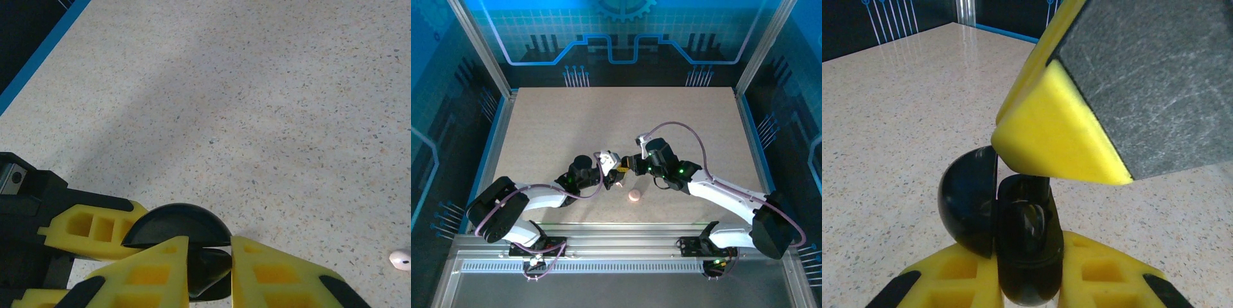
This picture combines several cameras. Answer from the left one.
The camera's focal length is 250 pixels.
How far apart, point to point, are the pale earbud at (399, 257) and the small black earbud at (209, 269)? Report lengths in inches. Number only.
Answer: 7.1
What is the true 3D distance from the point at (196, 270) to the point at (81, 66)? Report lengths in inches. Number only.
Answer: 19.5
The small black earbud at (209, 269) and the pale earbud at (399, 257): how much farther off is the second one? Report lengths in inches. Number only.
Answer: 4.0
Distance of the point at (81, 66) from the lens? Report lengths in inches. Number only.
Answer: 18.5
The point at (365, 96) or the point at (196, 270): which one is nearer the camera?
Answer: point at (196, 270)
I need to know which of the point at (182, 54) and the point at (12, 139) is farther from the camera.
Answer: point at (12, 139)
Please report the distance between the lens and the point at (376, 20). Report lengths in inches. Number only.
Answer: 11.4
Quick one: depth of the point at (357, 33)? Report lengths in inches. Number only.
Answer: 11.5
